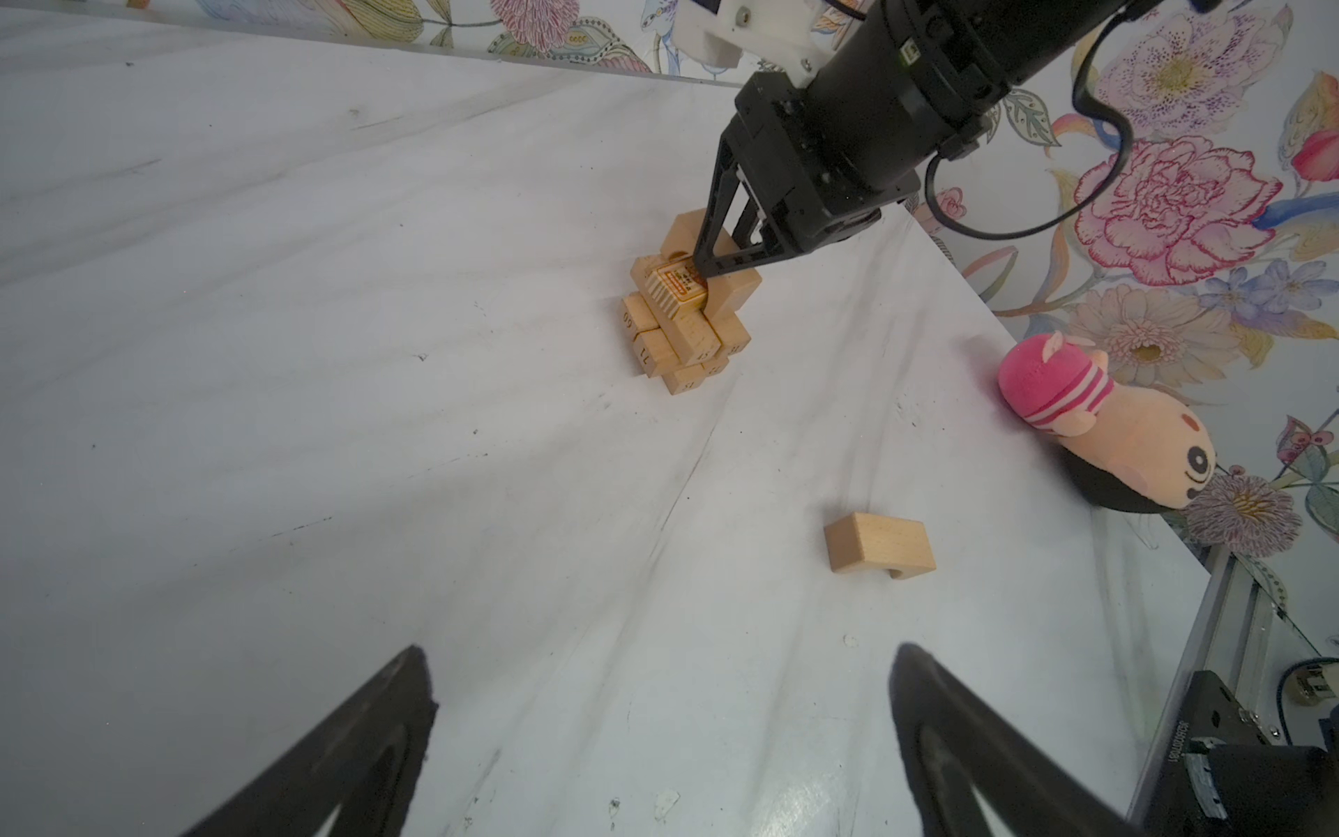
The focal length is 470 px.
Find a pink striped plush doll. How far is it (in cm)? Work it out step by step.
Pixel: (1132, 431)
Edges: (1081, 458), (1127, 386)
Apparent size = √((1127 − 1081)² + (458 − 386)²) = 85 px
Real size ≈ 7.2 cm
Depth = focal length × real size ÷ apparent size = 470 × 7.2 ÷ 85 = 39.8 cm
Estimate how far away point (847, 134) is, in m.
0.20
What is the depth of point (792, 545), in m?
0.30
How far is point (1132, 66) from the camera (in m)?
0.48
